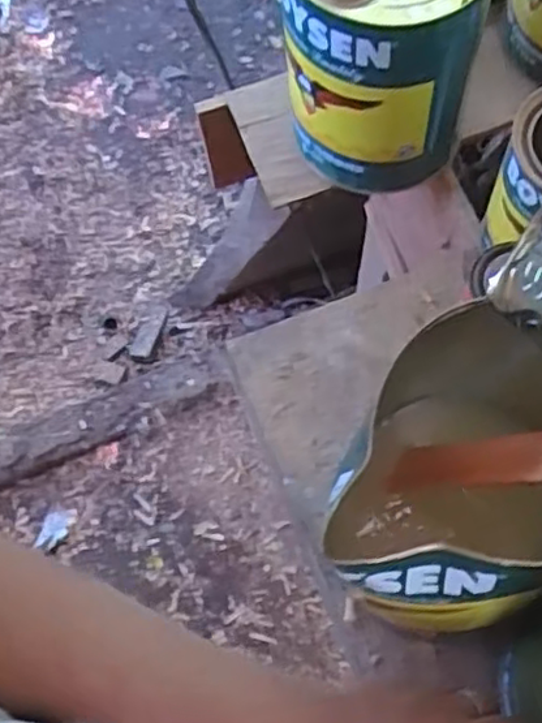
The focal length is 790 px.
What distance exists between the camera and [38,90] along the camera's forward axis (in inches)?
68.66

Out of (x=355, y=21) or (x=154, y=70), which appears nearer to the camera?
(x=355, y=21)

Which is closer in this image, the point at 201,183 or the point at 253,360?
the point at 253,360

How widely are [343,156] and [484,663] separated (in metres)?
0.438

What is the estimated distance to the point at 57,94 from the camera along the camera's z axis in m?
1.749

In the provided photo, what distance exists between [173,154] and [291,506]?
124.7 cm

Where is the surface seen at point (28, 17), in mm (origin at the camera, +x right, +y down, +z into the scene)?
(-500, -712, 1776)

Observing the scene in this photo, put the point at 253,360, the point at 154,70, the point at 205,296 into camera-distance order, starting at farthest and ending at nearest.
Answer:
the point at 154,70 > the point at 205,296 > the point at 253,360

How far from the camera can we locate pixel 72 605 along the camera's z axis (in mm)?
359

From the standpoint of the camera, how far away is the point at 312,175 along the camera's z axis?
2.474 ft

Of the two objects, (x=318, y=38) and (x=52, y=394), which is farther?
(x=52, y=394)

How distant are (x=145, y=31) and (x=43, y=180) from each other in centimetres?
39.3

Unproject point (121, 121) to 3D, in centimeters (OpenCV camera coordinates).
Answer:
(-30.2, -48.9, 172.1)

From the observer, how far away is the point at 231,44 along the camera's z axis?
68.27 inches

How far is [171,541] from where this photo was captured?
1328mm

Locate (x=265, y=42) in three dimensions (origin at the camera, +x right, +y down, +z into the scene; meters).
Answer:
(-0.006, -0.667, 1.740)

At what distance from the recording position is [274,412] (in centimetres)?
61.7

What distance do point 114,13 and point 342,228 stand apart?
2.707ft

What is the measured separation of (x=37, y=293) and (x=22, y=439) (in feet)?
1.157

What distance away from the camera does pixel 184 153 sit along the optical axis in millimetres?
1704

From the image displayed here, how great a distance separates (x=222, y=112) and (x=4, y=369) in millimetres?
916

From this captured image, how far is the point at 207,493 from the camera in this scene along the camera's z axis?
4.431ft

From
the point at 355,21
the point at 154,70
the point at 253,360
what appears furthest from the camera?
the point at 154,70
